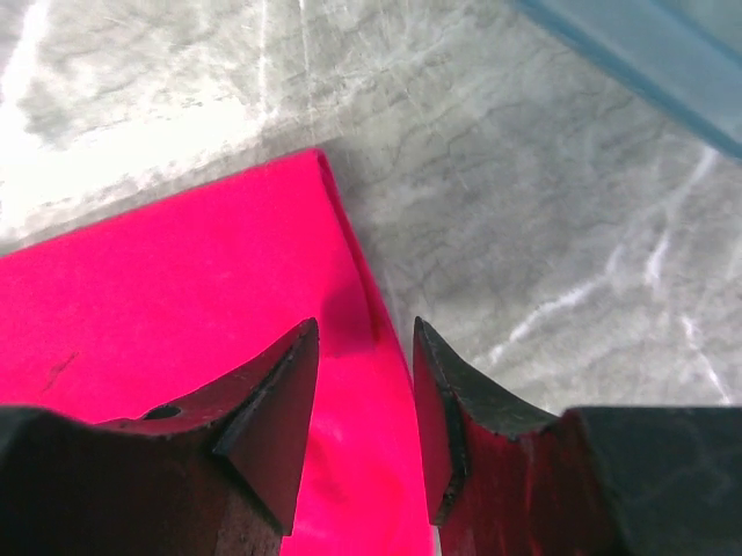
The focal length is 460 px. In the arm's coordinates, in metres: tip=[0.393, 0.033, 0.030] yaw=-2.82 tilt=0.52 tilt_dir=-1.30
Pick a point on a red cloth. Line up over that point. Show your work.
Red cloth: pixel (135, 307)
Spot straight below the gripper: (364, 314)
Error right in the image ≈ -0.079 m
Error up in the image ≈ 0.005 m
Image right, in the arm's axes = (cos(yaw), sin(yaw)) = (cos(-2.82), sin(-2.82)) = (-0.949, -0.316)
Image up, in the arm's axes = (-sin(yaw), cos(yaw)) = (0.316, -0.949)
Move = error right × image right + error up × image up = -0.079 × (-0.949, -0.316) + 0.005 × (0.316, -0.949) = (0.077, 0.020) m
Goal = tip + move = (0.393, 0.033) + (0.077, 0.020) = (0.470, 0.053) m
Length of the move = √(0.077² + 0.020²) = 0.080 m
Lined up already (within 0.02 m)? 0.080 ≥ 0.02, so no
